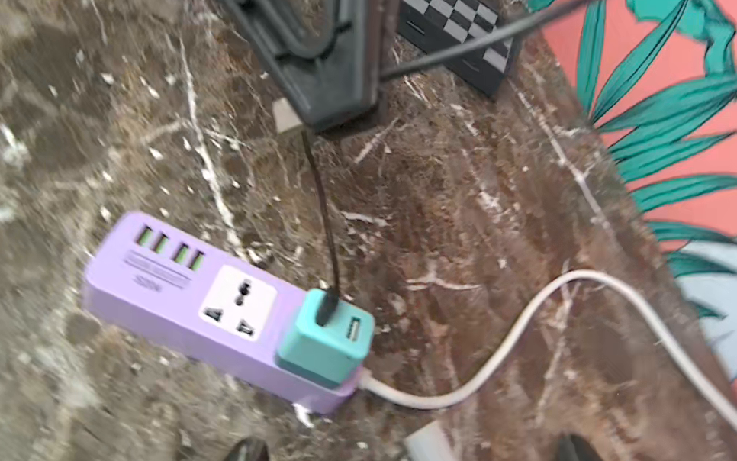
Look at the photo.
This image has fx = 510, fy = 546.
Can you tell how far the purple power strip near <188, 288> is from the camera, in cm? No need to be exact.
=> 30 cm
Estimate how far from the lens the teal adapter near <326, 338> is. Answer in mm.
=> 265 mm
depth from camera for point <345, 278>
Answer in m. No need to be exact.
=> 0.38 m
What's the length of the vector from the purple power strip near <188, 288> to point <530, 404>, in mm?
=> 260 mm
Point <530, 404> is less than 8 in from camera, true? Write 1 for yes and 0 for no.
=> 0
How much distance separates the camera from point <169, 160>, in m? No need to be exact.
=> 0.37 m
